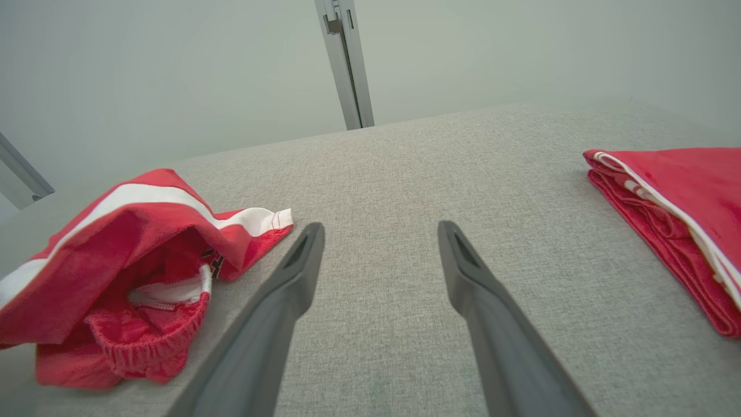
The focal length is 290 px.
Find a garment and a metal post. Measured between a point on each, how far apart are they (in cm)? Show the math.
Garment: pixel (115, 260), depth ≈ 16.0 cm
Metal post: pixel (344, 64), depth ≈ 64.8 cm
Gap across the image ≈ 36.6 cm
Depth gap = 64.8 - 16.0 = 48.8 cm
Distance = √(gap across the image² + depth gap²) = √(36.6² + 48.8²) = 61.0 cm
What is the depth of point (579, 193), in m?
0.229
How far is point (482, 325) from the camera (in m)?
0.070
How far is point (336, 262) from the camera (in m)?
0.217
